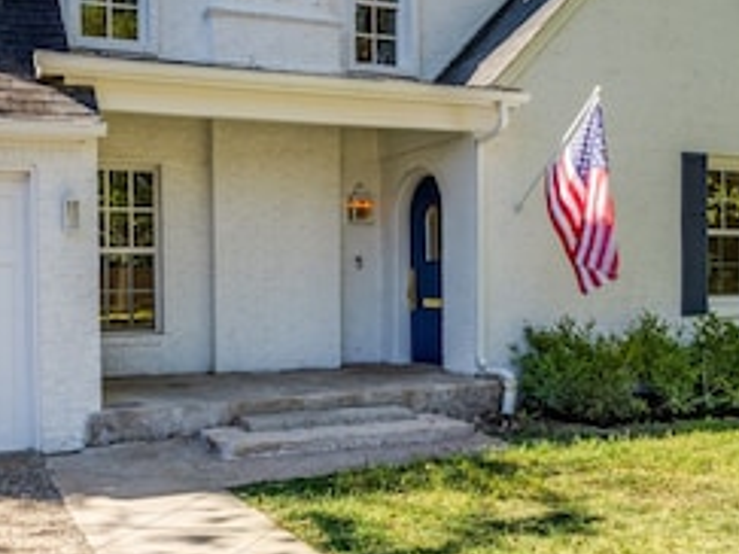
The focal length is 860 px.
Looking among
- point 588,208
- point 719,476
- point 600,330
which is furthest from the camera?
point 600,330

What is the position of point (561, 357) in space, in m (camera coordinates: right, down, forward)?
(1.93, 0.84, 9.34)

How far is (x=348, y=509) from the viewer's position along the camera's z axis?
5827 mm

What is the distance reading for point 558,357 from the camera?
9.35 meters

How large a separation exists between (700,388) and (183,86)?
6.44 m

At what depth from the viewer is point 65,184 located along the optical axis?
7189 millimetres

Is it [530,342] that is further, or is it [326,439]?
[530,342]

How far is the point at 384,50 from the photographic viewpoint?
35.3 feet

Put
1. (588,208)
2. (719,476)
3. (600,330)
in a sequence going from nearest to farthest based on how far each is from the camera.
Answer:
(719,476), (588,208), (600,330)

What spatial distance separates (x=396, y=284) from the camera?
10.9 m

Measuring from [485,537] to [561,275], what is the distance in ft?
16.9

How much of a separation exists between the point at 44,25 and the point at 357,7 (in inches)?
159

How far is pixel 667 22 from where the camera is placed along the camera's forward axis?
1075 cm

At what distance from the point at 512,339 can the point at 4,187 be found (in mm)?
5527

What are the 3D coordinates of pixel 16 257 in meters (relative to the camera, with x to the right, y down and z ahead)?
(-3.08, -0.17, 7.17)

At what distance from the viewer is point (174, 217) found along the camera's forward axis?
976cm

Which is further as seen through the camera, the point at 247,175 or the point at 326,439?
the point at 247,175

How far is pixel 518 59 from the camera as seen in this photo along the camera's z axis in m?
9.72

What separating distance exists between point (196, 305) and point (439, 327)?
9.41 feet

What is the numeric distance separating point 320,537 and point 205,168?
5732 millimetres

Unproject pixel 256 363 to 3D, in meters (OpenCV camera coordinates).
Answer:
(-1.37, 1.03, 10.10)

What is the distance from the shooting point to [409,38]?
10.8m

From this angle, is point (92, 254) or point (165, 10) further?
point (165, 10)
